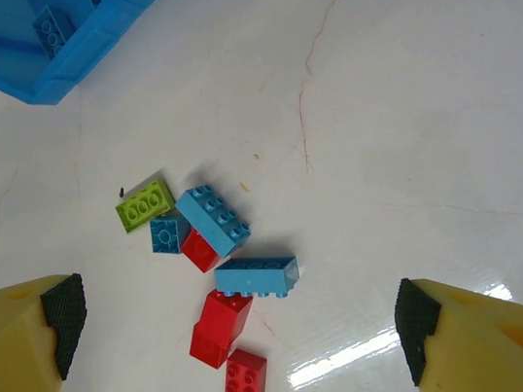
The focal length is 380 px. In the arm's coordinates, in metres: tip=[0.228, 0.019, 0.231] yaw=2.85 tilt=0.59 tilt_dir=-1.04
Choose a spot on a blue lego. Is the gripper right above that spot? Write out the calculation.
Blue lego: pixel (52, 27)
Spot straight below the gripper: (367, 184)
Offset right in the picture ~ -0.315 m
Offset up in the picture ~ 0.146 m
Picture right, in the arm's axes = (cos(yaw), sin(yaw)) = (cos(2.85), sin(2.85)) = (-0.958, 0.287)
Picture up, in the arm's axes = (-sin(yaw), cos(yaw)) = (-0.287, -0.958)
Move = offset right * picture right + offset up * picture up = -0.315 * (-0.958, 0.287) + 0.146 * (-0.287, -0.958) = (0.260, -0.230) m
New position = tip + move = (0.228, 0.019) + (0.260, -0.230) = (0.488, -0.211) m
Distance to move = sqrt(0.260**2 + (-0.230)**2) = 0.347 m
Lined up (within 0.02 m)? 0.347 >= 0.02, so no
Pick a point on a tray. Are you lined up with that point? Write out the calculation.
Tray: pixel (52, 71)
Spot straight below the gripper: (367, 184)
Offset right in the picture ~ -0.277 m
Offset up in the picture ~ 0.093 m
Picture right, in the arm's axes = (cos(yaw), sin(yaw)) = (cos(2.85), sin(2.85)) = (-0.958, 0.287)
Picture up, in the arm's axes = (-sin(yaw), cos(yaw)) = (-0.287, -0.958)
Move = offset right * picture right + offset up * picture up = -0.277 * (-0.958, 0.287) + 0.093 * (-0.287, -0.958) = (0.239, -0.169) m
New position = tip + move = (0.228, 0.019) + (0.239, -0.169) = (0.467, -0.150) m
Distance to move = sqrt(0.239**2 + (-0.169)**2) = 0.293 m
Lined up (within 0.02 m)? 0.293 >= 0.02, so no
